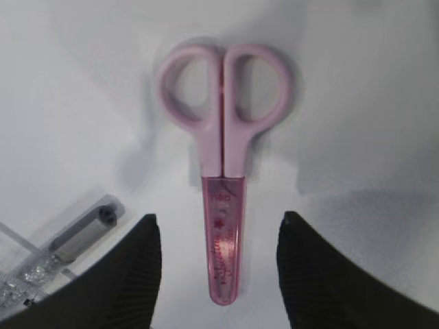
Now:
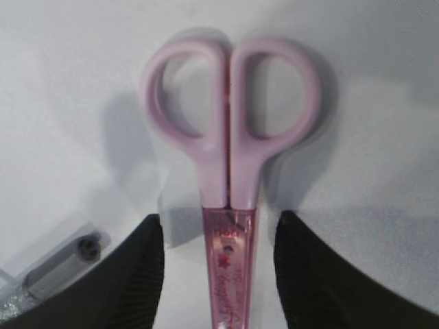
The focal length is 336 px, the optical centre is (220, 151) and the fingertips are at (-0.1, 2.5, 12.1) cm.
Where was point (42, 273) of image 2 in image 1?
[67, 238]
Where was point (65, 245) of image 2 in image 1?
[87, 213]
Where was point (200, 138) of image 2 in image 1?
[200, 121]
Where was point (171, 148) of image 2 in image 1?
[177, 130]
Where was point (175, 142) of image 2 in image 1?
[181, 124]
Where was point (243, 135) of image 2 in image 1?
[234, 118]
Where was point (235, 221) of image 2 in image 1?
[228, 188]
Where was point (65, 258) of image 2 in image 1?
[88, 223]
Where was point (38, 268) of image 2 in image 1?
[63, 234]
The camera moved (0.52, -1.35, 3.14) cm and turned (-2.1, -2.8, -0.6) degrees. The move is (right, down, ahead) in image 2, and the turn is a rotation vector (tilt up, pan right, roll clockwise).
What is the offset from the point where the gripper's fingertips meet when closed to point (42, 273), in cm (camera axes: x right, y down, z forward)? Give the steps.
In image 1: (67, 238)
Lens distortion: small
With the camera's turn undone = (67, 238) rotated by (2.1, 2.8, 0.6) degrees = (87, 222)
Shift in y = 222 - 273 = -51 px
Pixels from centre = 222 - 151 = 71 px
Depth = (focal length * move down - pixels from centre * move ahead) / shift = (336 * (-1.35) - 71 * 3.14) / (-51) = (-453.6 - 222.94) / (-51) = -676.54 / (-51) = 13.3 cm
Right of the camera = (x - centre x) * depth / focal length = (42 - 220) * 13.3 / 336 = -7.0 cm
Down from the camera = (y - centre y) * depth / focal length = (273 - 151) * 13.3 / 336 = 4.8 cm
Offset = (right, down, depth) - fingertips = (-7.0, 4.8, 13.3) - (-0.1, 2.5, 12.1) = (-6.9, 2.3, 1.2) cm
Between the fingers? no
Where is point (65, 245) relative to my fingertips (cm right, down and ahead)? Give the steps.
In image 1: (87, 213)
Lens distortion: small
With the camera's turn undone = (87, 213) rotated by (2.1, 2.8, 0.6) degrees = (106, 198)
Shift in y = 198 - 245 = -47 px
Pixels from centre = 198 - 151 = 47 px
Depth = (focal length * move down - pixels from centre * move ahead) / shift = (336 * (-1.35) - 47 * 3.14) / (-47) = (-453.6 - 147.58) / (-47) = -601.18 / (-47) = 12.8 cm
Right of the camera = (x - centre x) * depth / focal length = (65 - 220) * 12.8 / 336 = -5.9 cm
Down from the camera = (y - centre y) * depth / focal length = (245 - 151) * 12.8 / 336 = 3.6 cm
Offset = (right, down, depth) - fingertips = (-5.9, 3.6, 12.8) - (-0.1, 2.5, 12.1) = (-5.8, 1.1, 0.7) cm
Between the fingers? no
